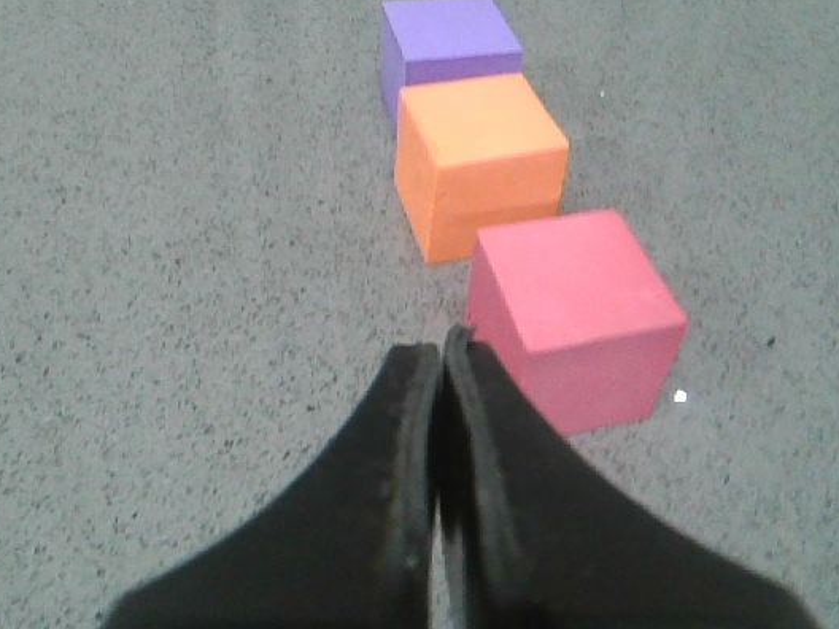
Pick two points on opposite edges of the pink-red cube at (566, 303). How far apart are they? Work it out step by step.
Physical span ≈ 8.8 cm
Opposite edges: (514, 223), (641, 418)
Apparent span = sqrt((641 - 514)^2 + (418 - 223)^2) = 233 px
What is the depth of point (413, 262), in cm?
35.8
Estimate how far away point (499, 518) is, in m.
0.07
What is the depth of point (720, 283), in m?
0.36
